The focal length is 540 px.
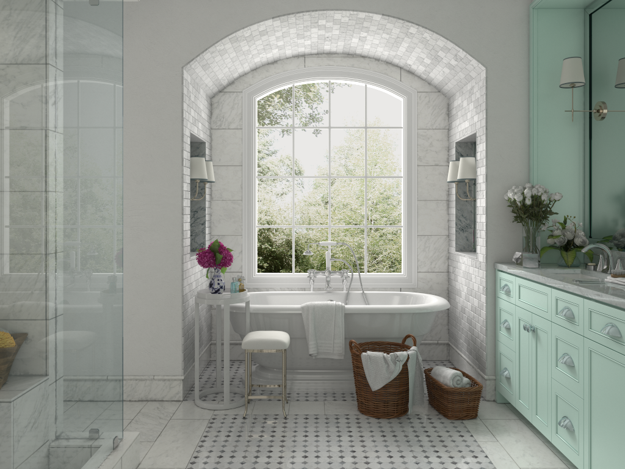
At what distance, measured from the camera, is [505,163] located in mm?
4458

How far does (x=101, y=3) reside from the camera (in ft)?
9.57

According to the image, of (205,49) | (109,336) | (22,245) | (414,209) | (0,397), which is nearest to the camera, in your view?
(0,397)

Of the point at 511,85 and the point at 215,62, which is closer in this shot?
the point at 511,85

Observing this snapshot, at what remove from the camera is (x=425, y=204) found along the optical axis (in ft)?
18.6

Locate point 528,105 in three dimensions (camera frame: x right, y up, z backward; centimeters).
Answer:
(178, 87, -446)

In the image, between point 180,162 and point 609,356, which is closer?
point 609,356

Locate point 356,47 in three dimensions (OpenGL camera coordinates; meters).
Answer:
(0.44, 1.64, -5.40)

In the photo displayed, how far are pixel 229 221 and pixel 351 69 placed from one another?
2.04 meters

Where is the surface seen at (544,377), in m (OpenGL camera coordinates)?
(1.51, -1.07, -3.51)

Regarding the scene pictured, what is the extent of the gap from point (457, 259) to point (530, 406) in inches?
71.2

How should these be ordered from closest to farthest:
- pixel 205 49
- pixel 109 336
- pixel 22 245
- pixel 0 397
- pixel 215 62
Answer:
pixel 0 397 → pixel 22 245 → pixel 109 336 → pixel 205 49 → pixel 215 62

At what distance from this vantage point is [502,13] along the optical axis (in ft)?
14.6

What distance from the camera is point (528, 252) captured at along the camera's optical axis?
4184 millimetres

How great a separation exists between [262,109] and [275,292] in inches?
240

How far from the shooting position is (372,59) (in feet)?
18.6

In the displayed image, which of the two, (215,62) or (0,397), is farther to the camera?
(215,62)

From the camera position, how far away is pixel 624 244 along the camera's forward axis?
12.5 ft

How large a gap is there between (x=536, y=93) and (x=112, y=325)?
3.61 meters

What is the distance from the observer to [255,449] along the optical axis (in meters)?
3.55

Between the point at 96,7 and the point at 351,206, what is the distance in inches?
323

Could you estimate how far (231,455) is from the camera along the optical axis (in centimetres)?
346

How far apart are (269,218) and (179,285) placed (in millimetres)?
6327
